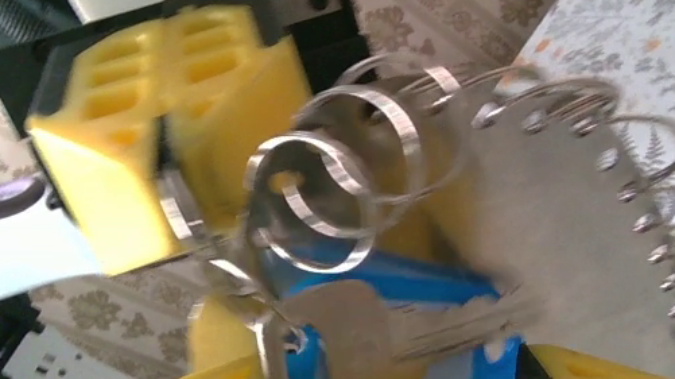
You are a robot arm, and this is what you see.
| keys (x, y) | column 398, row 340 |
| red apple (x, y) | no red apple in this image |
